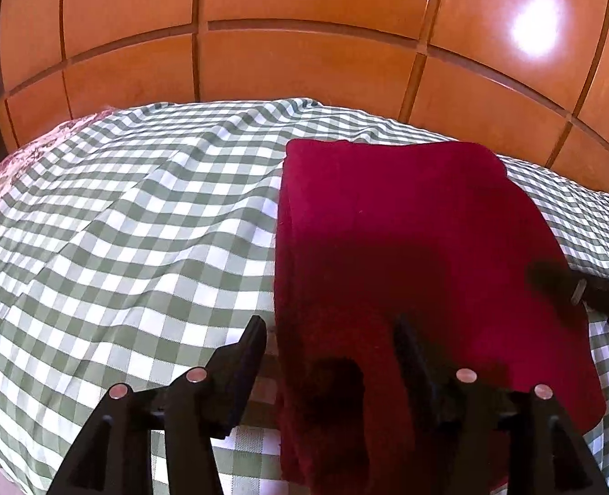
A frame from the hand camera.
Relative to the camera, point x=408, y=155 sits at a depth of 8 inches.
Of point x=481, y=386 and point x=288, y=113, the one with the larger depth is point x=288, y=113.
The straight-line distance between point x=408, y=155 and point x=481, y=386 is 8 inches.
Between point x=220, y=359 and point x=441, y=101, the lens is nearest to point x=220, y=359.
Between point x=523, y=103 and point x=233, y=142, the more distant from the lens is point x=523, y=103.
